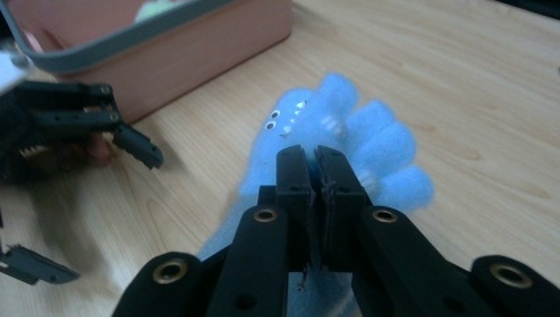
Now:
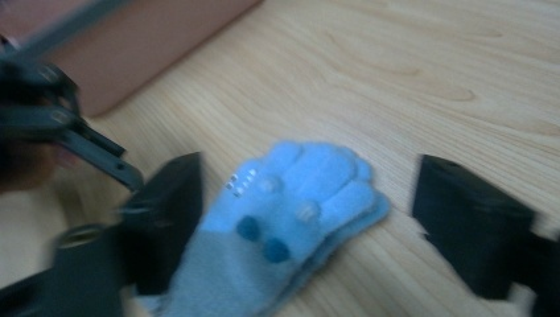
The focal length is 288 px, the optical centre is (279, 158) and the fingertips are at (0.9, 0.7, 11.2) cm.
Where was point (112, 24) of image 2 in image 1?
[160, 42]
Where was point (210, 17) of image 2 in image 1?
[243, 46]
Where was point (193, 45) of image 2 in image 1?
[220, 72]
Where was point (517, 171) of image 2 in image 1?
[517, 222]
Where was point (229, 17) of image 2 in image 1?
[257, 48]
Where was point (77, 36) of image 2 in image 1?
[126, 50]
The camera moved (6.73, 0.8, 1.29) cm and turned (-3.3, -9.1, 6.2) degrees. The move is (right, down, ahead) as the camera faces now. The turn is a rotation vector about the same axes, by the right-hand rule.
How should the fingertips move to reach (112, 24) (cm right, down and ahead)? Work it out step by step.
In image 1: (160, 42)
Lens distortion: small
Corrected for the turn = (160, 42) rotated by (3.3, 9.1, -6.2) degrees = (196, 40)
Parallax in x = 196 - 112 = 84 px
Pixels from centre = 196 - 279 = -83 px
Depth = (focal length * move right - pixels from centre * move ahead) / parallax = (288 * 6.73 - (-83) * 1.29) / 84 = (1938.24 - (-107.07)) / 84 = 2045.31 / 84 = 24.3 cm
Right of the camera ~ -14.2 cm
Down from the camera ~ -11.5 cm
Offset = (right, down, depth) - fingertips = (-14.2, -11.5, 24.3) - (0.9, 0.7, 11.2) = (-15.1, -12.2, 13.1) cm
Between the fingers? no
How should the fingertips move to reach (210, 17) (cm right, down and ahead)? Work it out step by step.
In image 1: (243, 46)
Lens distortion: small
Corrected for the turn = (243, 46) rotated by (3.3, 9.1, -6.2) degrees = (276, 30)
Parallax in x = 276 - 210 = 66 px
Pixels from centre = 276 - 279 = -3 px
Depth = (focal length * move right - pixels from centre * move ahead) / parallax = (288 * 6.73 - (-3) * 1.29) / 66 = (1938.24 - (-3.87)) / 66 = 1942.11 / 66 = 29.4 cm
Right of the camera = (x - centre x) * depth / focal length = (210 - 279) * 29.4 / 288 = -7.0 cm
Down from the camera = (y - centre y) * depth / focal length = (17 - 158) * 29.4 / 288 = -14.4 cm
Offset = (right, down, depth) - fingertips = (-7.0, -14.4, 29.4) - (0.9, 0.7, 11.2) = (-7.9, -15.1, 18.2) cm
Between the fingers? no
